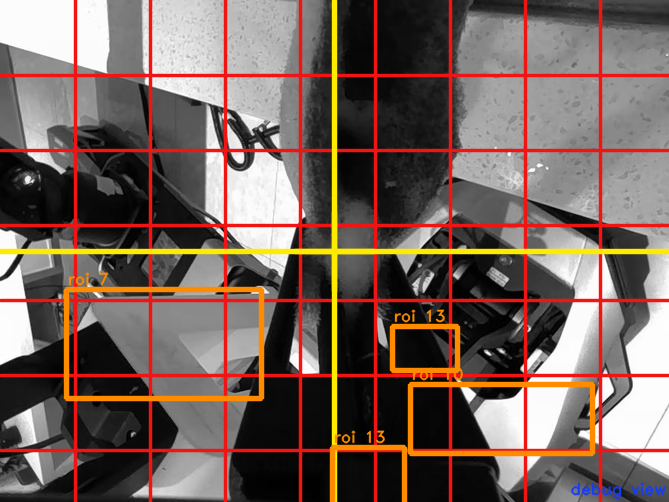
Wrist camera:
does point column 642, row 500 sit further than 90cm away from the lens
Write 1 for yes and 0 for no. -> 1
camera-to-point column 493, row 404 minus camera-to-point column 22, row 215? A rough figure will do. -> ~57cm
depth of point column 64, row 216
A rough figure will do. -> ~53cm
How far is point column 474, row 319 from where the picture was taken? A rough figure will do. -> ~103cm
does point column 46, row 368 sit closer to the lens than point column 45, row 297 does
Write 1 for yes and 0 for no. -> 1
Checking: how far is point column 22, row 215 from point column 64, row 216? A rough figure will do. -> ~6cm
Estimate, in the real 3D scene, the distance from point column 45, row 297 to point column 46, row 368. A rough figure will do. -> ~333cm
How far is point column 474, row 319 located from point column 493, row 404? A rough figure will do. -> ~19cm
